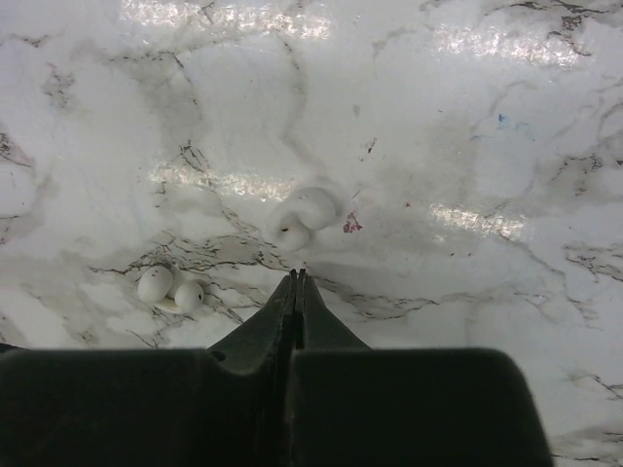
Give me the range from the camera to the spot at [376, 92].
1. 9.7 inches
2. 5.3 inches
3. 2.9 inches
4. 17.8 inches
2
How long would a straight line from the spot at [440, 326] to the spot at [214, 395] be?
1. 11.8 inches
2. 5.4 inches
2
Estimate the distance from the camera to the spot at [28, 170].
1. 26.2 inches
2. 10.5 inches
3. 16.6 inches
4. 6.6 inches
4
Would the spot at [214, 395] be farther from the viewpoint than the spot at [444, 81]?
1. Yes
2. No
2
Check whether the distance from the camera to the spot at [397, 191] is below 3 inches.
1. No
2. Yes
1
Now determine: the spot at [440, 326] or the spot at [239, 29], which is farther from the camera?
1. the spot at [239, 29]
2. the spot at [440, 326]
2
